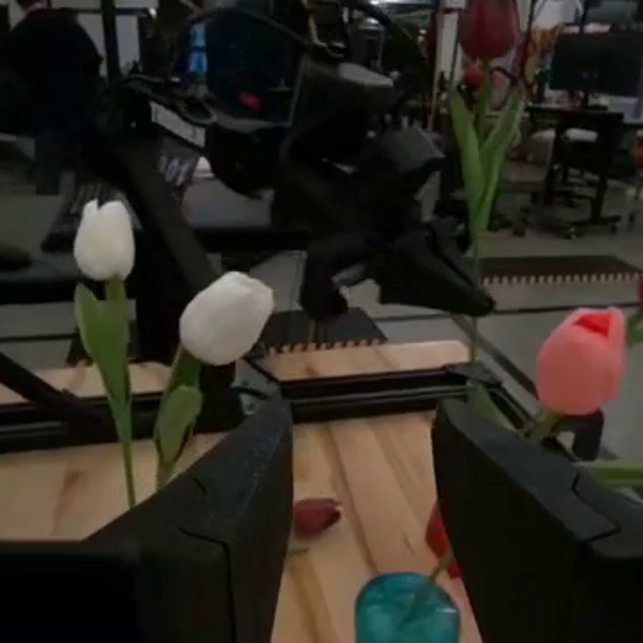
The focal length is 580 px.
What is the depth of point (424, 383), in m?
0.767
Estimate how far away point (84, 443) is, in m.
0.642
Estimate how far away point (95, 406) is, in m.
0.690
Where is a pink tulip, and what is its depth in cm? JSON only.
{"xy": [583, 349], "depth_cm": 20.9}
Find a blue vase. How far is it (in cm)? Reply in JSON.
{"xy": [397, 597], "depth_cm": 36.6}
